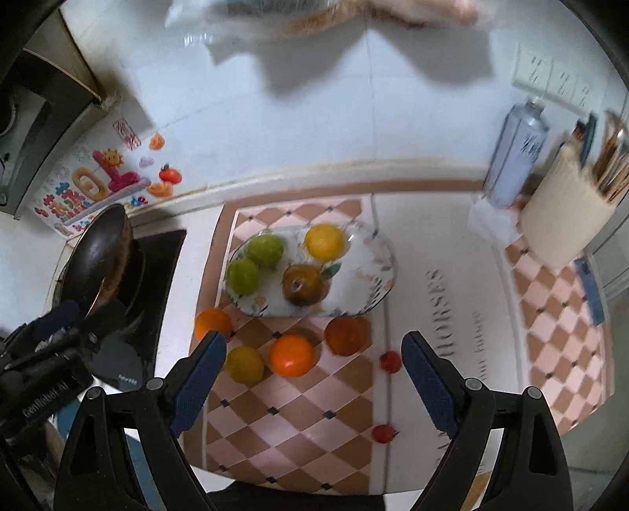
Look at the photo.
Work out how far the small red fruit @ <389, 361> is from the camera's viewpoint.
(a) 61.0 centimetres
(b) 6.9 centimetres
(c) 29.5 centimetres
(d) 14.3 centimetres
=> c
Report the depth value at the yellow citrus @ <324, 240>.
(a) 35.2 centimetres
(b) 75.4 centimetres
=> a
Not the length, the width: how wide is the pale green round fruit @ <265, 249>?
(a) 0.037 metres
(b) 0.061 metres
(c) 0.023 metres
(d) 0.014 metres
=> b
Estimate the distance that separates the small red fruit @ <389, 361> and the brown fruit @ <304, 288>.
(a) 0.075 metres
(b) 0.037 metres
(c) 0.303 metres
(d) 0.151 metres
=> d
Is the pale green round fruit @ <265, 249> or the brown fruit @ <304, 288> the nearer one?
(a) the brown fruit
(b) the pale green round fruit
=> a
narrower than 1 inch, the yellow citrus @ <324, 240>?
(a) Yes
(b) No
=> b
